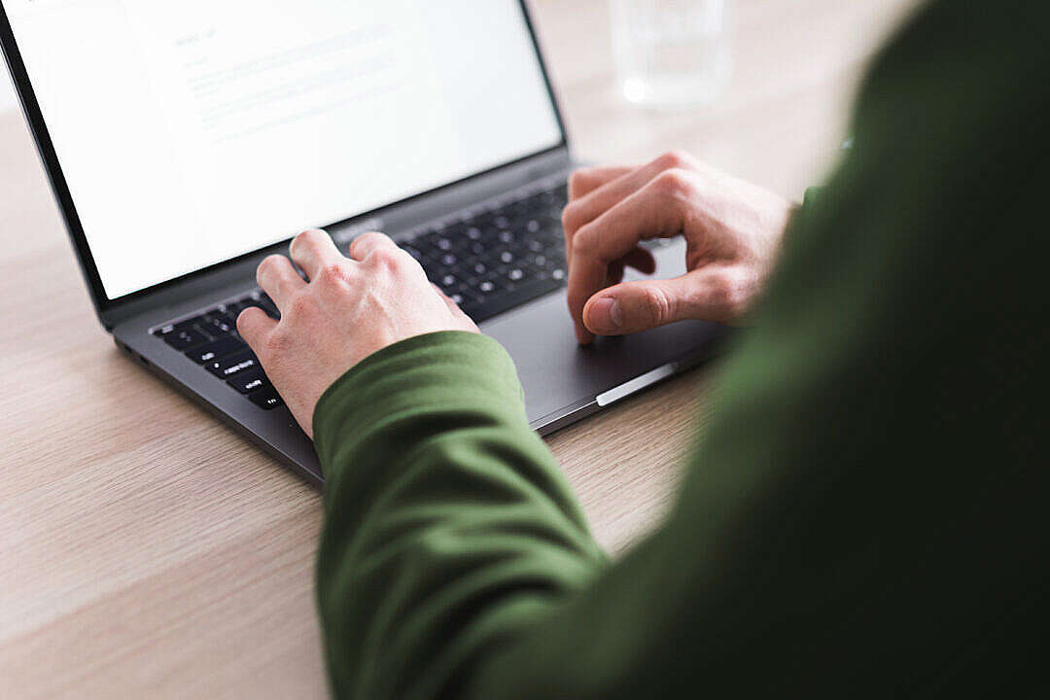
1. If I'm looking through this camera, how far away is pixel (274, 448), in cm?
About 72.7 cm.
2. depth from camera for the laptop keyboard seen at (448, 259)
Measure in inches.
About 34.9 in.
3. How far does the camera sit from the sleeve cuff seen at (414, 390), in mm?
About 621 mm.
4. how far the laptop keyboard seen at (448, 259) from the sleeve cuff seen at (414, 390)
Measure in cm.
About 27.6 cm.
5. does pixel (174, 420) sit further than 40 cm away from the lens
Yep.
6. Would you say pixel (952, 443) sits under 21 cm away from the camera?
Nope.
